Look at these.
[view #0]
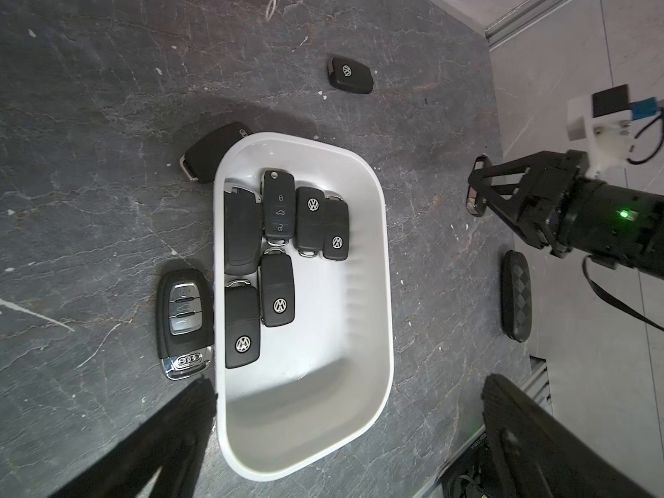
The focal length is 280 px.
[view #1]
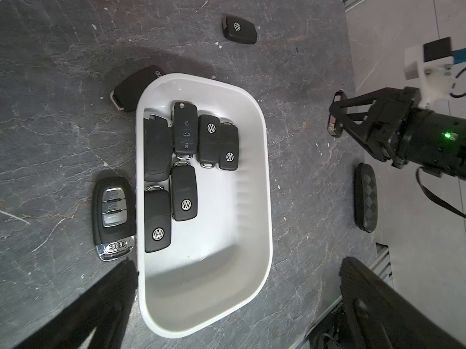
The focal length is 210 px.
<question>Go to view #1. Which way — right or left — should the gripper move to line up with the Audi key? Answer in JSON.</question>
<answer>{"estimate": "left"}</answer>
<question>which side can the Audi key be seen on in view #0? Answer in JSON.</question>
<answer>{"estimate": "left"}</answer>
